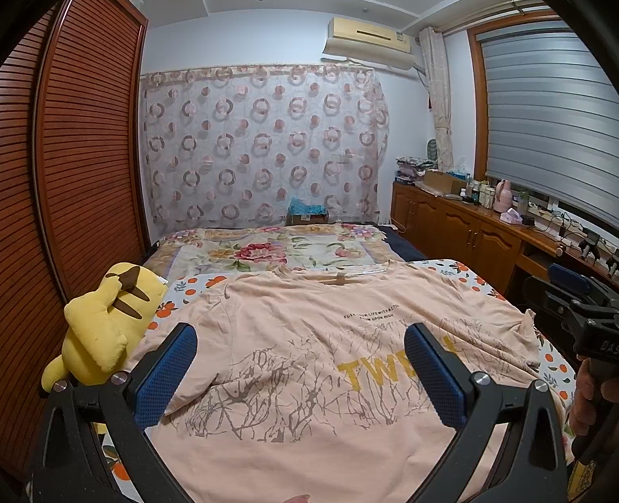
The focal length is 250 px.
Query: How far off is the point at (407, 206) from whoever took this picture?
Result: 215.1 cm, roughly.
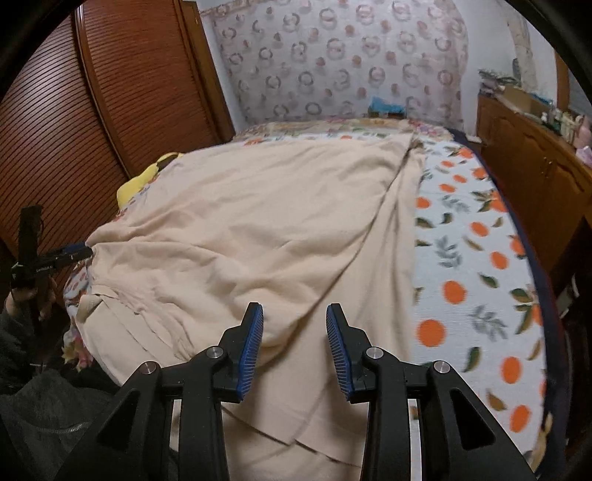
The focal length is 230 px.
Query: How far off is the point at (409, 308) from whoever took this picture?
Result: 14.1 cm, roughly.
